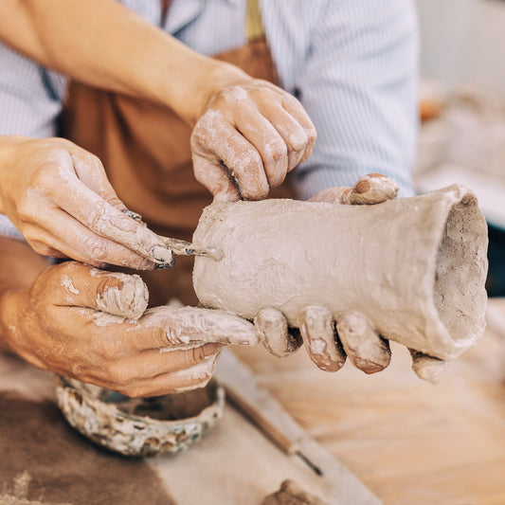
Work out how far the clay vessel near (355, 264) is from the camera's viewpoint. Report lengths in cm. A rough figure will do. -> Depth: 45 centimetres.
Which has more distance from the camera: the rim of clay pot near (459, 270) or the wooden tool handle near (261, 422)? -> The wooden tool handle is farther.
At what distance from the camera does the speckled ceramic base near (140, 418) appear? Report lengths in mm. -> The speckled ceramic base near (140, 418) sits about 535 millimetres away.
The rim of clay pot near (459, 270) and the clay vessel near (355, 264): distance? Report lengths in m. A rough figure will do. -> About 0.07 metres, straight-line.
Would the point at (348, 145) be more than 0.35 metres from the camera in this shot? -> Yes.
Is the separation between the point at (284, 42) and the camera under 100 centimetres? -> Yes.
